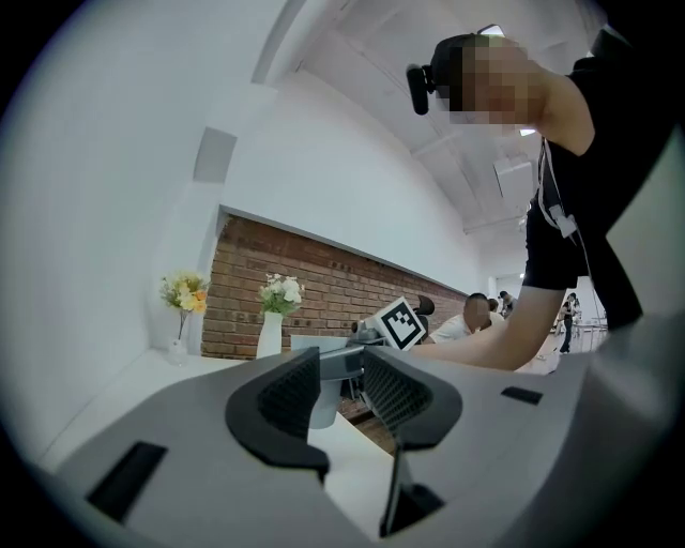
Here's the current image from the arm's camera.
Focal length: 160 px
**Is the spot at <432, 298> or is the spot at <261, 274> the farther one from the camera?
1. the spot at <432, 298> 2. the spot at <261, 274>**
1

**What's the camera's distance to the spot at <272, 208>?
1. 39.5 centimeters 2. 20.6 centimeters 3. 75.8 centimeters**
3

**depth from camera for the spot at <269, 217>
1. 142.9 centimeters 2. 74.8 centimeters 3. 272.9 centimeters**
2

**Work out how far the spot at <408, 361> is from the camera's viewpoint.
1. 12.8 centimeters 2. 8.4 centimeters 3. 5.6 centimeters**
2

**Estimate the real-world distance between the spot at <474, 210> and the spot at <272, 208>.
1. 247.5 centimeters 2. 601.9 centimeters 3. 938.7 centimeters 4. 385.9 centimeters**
4

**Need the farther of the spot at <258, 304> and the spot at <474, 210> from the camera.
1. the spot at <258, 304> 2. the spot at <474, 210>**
2

